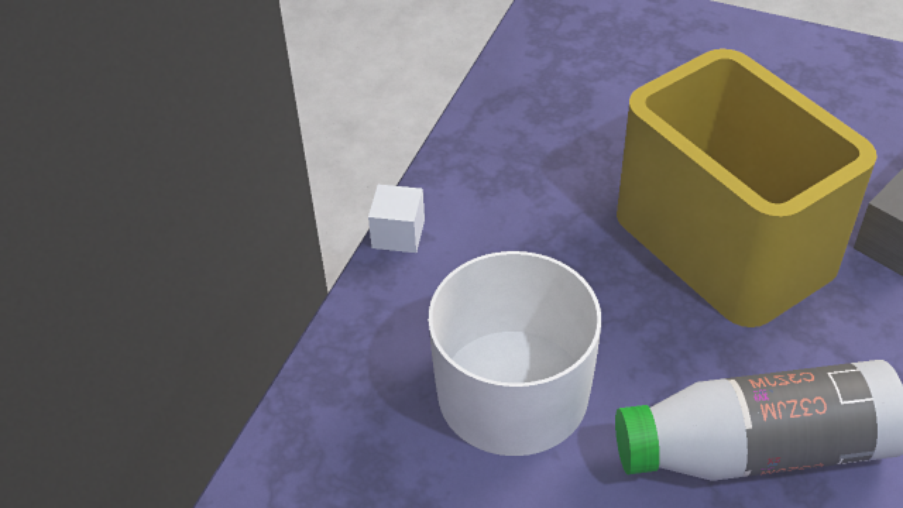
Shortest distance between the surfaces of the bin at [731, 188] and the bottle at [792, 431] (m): 0.049
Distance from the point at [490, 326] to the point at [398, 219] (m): 0.079
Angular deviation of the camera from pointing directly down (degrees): 42
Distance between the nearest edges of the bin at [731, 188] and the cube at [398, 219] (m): 0.108
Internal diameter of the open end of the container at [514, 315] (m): 0.075
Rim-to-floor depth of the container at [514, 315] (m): 0.057
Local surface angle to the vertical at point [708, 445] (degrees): 37
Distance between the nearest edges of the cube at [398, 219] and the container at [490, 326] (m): 0.067
